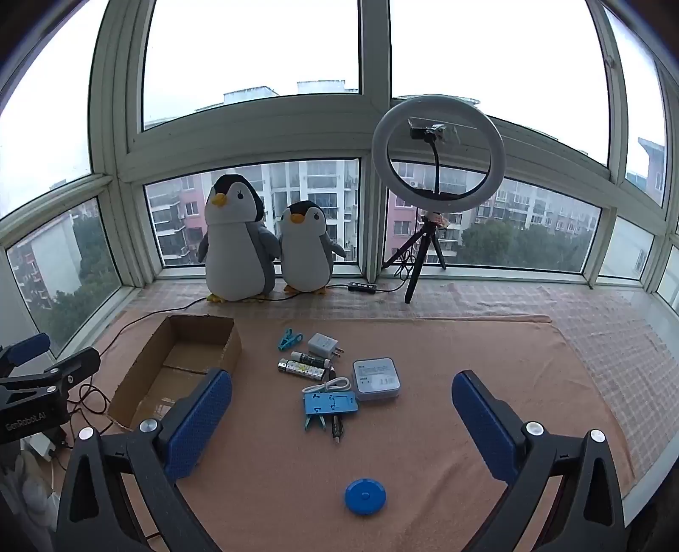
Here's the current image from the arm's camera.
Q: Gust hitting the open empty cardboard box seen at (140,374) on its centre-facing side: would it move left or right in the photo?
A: left
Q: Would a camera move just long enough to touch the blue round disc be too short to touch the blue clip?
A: yes
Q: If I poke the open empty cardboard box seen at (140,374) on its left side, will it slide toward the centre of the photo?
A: yes
